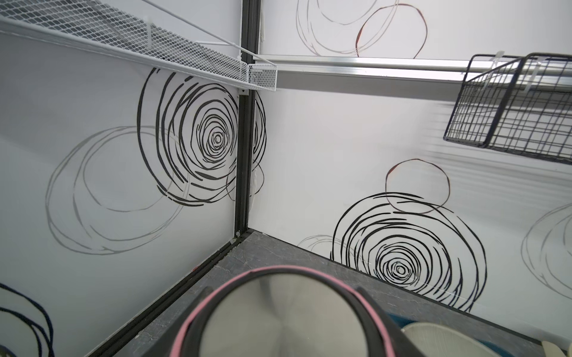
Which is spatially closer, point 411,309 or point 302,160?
point 411,309

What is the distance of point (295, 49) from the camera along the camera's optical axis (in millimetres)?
463

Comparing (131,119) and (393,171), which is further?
(393,171)

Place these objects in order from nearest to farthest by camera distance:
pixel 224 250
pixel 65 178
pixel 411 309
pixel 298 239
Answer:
pixel 65 178 → pixel 411 309 → pixel 224 250 → pixel 298 239

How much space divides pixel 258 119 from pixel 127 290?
0.44 m

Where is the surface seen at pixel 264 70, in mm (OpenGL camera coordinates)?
(-42, 226, -438)

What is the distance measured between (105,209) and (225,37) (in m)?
0.38

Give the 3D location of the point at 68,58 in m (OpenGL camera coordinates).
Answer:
(-0.240, 0.128, -0.222)

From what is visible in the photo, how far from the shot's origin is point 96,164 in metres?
0.27

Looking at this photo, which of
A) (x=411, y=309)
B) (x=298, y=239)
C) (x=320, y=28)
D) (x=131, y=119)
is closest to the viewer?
(x=131, y=119)

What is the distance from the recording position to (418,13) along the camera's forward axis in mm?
361

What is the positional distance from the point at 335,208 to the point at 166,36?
457 mm

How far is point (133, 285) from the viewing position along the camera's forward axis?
0.35 m

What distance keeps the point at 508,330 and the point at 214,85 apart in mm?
769

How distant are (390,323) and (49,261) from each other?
0.37m

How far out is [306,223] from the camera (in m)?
0.55

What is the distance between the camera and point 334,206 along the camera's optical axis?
0.51 m

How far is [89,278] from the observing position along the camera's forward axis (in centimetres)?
28.4

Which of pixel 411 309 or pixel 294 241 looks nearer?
pixel 411 309

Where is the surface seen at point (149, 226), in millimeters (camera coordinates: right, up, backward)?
(-239, -76, -354)

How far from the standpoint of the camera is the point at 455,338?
0.33 m

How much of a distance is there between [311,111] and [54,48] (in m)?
0.42

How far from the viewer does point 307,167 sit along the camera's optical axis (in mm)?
524
